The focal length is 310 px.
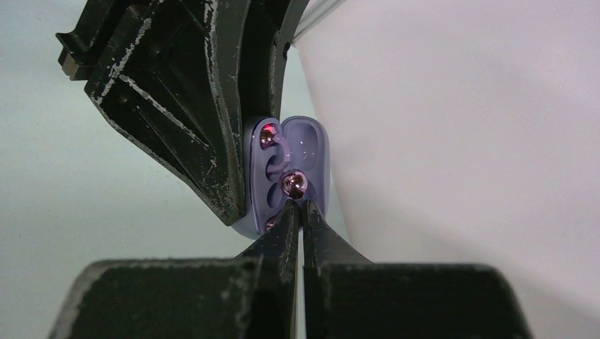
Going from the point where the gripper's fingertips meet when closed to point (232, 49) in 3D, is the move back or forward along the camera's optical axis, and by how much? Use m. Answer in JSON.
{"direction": "back", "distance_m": 0.035}

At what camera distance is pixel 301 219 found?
0.126 metres

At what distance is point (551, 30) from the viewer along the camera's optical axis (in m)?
0.493

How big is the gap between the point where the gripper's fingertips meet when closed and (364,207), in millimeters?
584

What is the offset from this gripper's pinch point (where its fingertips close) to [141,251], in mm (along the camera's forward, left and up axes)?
(247, 211, -89)

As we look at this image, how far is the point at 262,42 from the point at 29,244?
13.91 inches

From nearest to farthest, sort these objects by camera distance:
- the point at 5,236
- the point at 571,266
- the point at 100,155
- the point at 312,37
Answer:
the point at 5,236 → the point at 100,155 → the point at 571,266 → the point at 312,37

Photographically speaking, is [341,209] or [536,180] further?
[341,209]

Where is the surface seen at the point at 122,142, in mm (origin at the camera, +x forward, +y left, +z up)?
(423, 252, 40)

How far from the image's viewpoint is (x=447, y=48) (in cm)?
59.2

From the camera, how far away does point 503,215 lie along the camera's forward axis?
53.6cm

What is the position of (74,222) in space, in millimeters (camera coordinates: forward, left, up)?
(355, 269, -61)

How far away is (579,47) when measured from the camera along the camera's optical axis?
1.551 ft

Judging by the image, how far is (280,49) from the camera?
0.494ft

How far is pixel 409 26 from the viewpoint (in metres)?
0.640

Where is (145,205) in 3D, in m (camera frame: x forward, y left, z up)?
(0.418, 0.217, -0.048)

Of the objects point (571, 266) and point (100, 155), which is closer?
point (100, 155)

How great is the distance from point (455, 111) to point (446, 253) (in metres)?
0.277

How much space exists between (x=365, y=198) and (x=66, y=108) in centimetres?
57.2

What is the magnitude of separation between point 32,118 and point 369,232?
0.622m

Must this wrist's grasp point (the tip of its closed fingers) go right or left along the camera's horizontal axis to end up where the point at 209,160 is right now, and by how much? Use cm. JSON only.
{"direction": "left", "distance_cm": 4.1}

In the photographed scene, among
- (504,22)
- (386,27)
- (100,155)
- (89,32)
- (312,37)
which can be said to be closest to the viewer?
(89,32)

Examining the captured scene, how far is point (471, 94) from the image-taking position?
56.6cm

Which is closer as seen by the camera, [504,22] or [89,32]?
[89,32]

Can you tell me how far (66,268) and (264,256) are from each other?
0.372 m

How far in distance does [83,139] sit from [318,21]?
2.048 ft

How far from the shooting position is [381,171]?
68.3 centimetres
